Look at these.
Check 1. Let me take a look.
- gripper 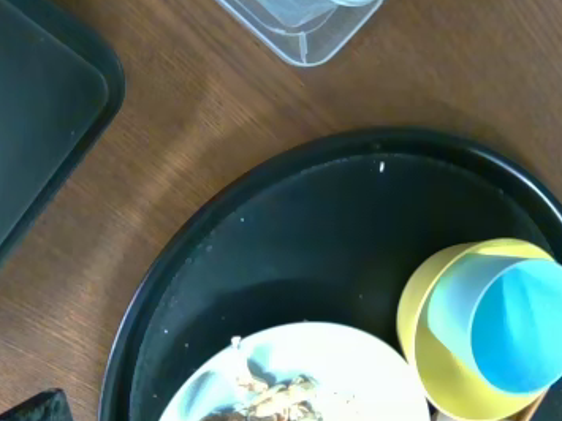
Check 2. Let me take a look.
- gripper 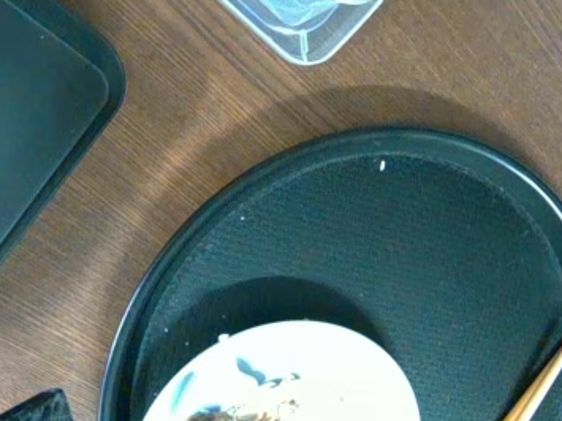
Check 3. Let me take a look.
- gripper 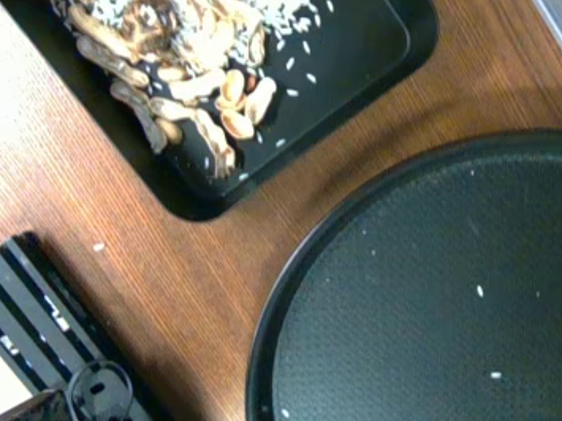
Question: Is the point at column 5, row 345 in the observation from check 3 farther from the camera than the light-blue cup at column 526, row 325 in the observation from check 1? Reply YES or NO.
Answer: YES

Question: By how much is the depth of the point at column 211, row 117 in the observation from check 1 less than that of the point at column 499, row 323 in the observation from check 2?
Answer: 6 cm

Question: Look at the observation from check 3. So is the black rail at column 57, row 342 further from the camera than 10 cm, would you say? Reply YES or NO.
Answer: YES

